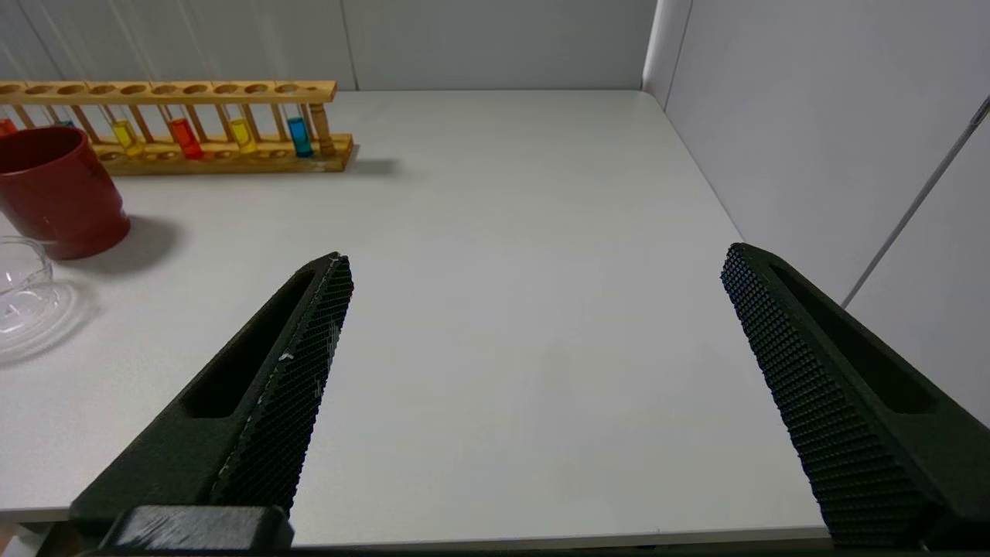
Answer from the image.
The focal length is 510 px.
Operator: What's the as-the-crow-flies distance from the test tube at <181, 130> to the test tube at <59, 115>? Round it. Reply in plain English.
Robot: Measured point to point, the test tube at <181, 130> and the test tube at <59, 115> are 26 cm apart.
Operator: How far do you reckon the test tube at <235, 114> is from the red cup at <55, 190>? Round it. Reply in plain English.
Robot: The test tube at <235, 114> and the red cup at <55, 190> sit about 29 cm from each other.
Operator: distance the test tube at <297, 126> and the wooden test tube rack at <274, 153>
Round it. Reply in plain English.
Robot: Measured point to point, the test tube at <297, 126> and the wooden test tube rack at <274, 153> are 5 cm apart.
